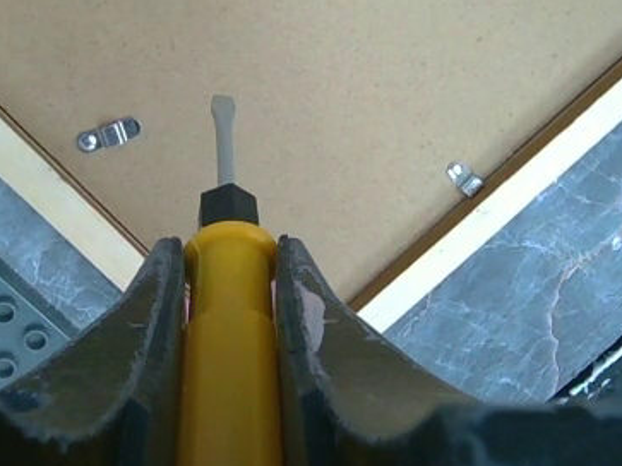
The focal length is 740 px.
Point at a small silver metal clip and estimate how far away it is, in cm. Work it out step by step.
Position in the image: (115, 132)
Opposite edges: (77, 145), (139, 125)
Size in the image = √((139 - 77)² + (145 - 125)²) = 65 px
Actual size ≈ 2.2 cm
Depth = focal length · actual size / size in the image = 740 · 2.2 / 65 = 25.0 cm
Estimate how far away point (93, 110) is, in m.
0.256
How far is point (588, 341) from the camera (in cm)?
33.9
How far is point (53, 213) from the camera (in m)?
0.252
